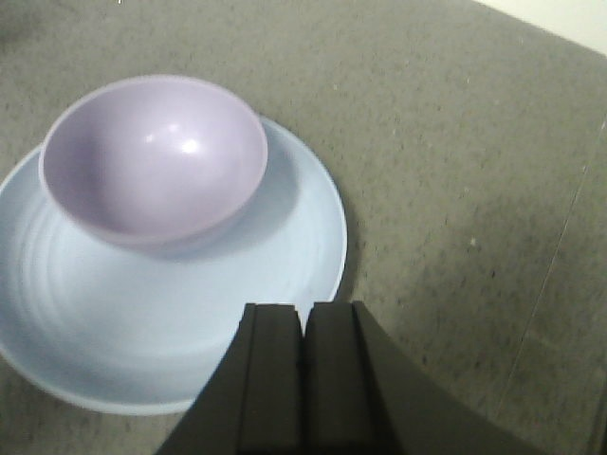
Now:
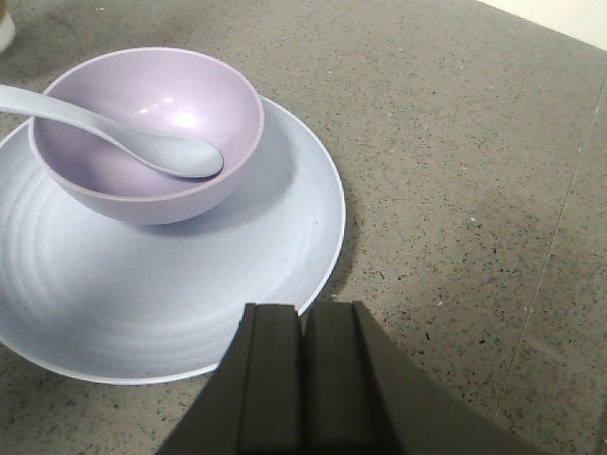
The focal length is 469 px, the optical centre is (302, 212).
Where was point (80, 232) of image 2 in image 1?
[90, 257]
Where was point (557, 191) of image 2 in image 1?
[559, 211]
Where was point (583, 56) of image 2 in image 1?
[593, 66]
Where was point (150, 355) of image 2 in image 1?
[157, 383]
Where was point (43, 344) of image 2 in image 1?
[56, 372]
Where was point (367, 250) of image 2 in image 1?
[368, 274]
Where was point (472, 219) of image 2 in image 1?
[473, 241]
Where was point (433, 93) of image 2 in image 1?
[439, 108]
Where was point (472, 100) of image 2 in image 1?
[478, 115]
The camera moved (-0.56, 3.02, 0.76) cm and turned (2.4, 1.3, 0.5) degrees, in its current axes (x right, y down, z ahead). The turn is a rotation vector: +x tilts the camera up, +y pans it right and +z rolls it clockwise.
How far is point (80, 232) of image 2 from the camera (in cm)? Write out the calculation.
In image 1: (90, 257)
Lens distortion: small
Without the rotation = (90, 257) rotated by (-2.4, -1.3, -0.5) degrees = (76, 279)
Disparity in y = 279 - 232 = 47 px
Pixels from centre = 279 - 212 = 67 px
Depth = (focal length · move down - pixels from centre · move ahead) / disparity = (469 · 3.02 - 67 · 0.76) / 47 = (1416.38 - 50.92) / 47 = 1365.46 / 47 = 29.1 cm
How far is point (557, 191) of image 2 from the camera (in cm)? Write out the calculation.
In image 1: (559, 211)
Lens distortion: small
Without the rotation = (559, 211) rotated by (-2.4, -1.3, -0.5) degrees = (546, 228)
Disparity in y = 228 - 191 = 37 px
Pixels from centre = 228 - 212 = 16 px
Depth = (focal length · move down - pixels from centre · move ahead) / disparity = (469 · 3.02 - 16 · 0.76) / 37 = (1416.38 - 12.16) / 37 = 1404.22 / 37 = 38.0 cm
